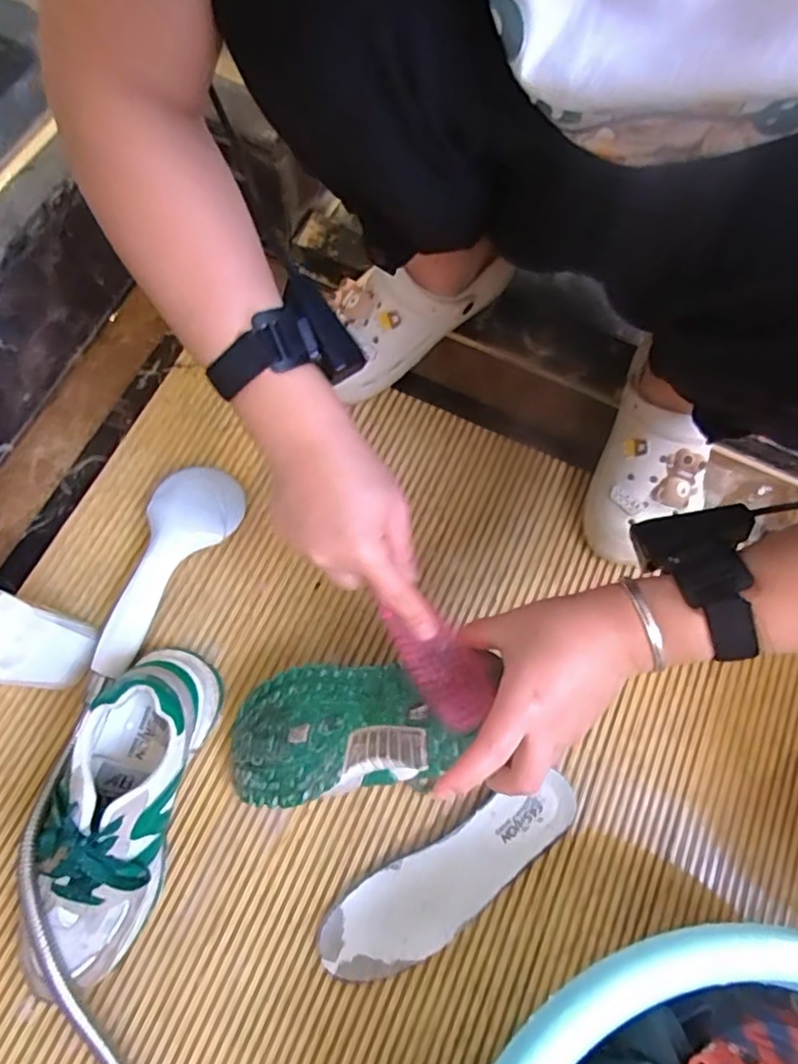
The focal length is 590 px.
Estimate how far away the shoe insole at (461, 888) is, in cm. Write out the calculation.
Opposite edges: (322, 966), (576, 803)
Actual span across the view ≈ 24.7 cm
Span in pixels = √((576 - 322)² + (966 - 803)²) = 302 px
Distance = focal length · actual span / span in pixels = 590 · 24.7 / 302 = 48.3 cm
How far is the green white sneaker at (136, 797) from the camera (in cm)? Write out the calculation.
Opposite edges: (182, 650), (72, 984)
Actual span across the view ≈ 26.5 cm
Span in pixels = √((182 - 72)² + (984 - 650)²) = 352 px
Distance = focal length · actual span / span in pixels = 590 · 26.5 / 352 = 44.4 cm
